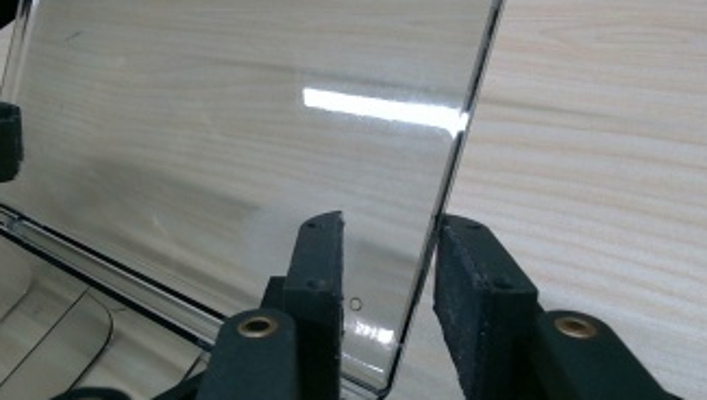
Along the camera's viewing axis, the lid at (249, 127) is 0.25 m out.
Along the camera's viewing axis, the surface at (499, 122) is 0.21 m out.
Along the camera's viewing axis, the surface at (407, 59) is 0.25 m out.
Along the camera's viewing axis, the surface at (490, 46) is 0.24 m out.
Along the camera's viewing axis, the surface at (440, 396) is 0.14 m out.
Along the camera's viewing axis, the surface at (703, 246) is 0.15 m out.
